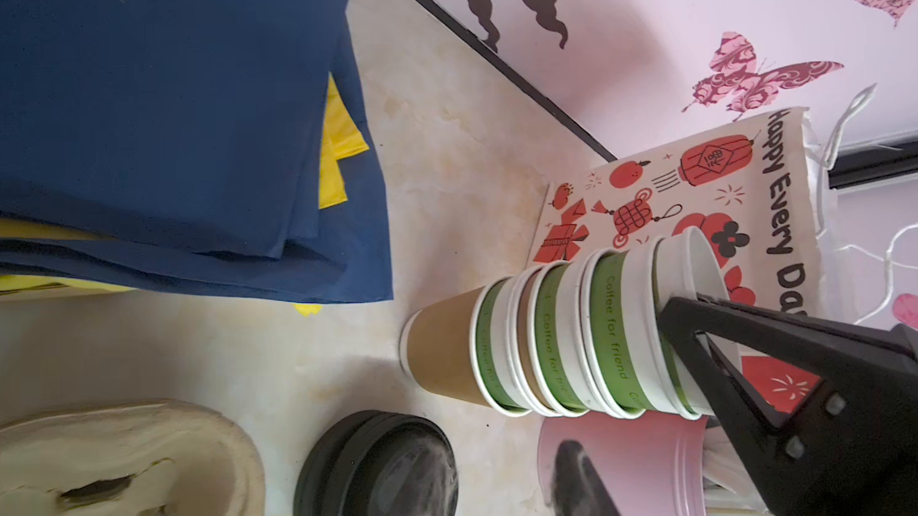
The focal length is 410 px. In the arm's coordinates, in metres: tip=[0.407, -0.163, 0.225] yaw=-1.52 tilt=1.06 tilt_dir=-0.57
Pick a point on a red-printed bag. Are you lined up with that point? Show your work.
Red-printed bag: pixel (697, 176)
Spot straight below the gripper: (224, 421)
Gap right in the image ≈ 0.286 m
Gap up in the image ≈ 0.180 m
Image right, in the arm's axes = (cos(yaw), sin(yaw)) = (cos(-1.52), sin(-1.52)) = (0.051, -0.999)
Image up, in the arm's axes = (-sin(yaw), cos(yaw)) = (0.999, 0.051)
Move = gap right × image right + gap up × image up = 0.286 × (0.051, -0.999) + 0.180 × (0.999, 0.051) = (0.194, -0.277) m
Goal = tip + move = (0.407, -0.163) + (0.194, -0.277) = (0.601, -0.440) m
Length of the move = √(0.194² + (-0.277)²) = 0.338 m
Lined up (within 0.02 m)? 0.338 ≥ 0.02, so no
